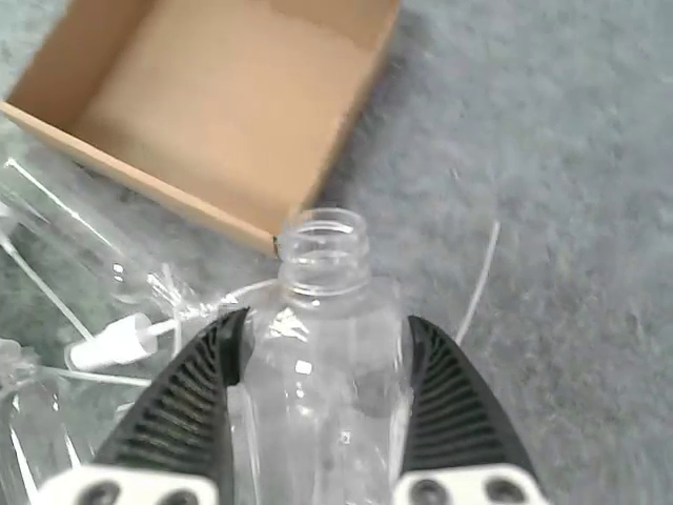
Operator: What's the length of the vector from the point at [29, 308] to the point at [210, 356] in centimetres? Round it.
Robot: 22 cm
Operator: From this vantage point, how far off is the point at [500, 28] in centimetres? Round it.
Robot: 32 cm
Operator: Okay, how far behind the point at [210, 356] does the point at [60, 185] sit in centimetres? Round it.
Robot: 18 cm
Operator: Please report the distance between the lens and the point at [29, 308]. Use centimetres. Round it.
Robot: 27 cm
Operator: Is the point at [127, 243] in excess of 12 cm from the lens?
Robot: yes
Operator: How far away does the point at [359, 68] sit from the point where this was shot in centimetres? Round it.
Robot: 31 cm
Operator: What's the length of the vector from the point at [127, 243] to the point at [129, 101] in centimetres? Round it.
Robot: 10 cm
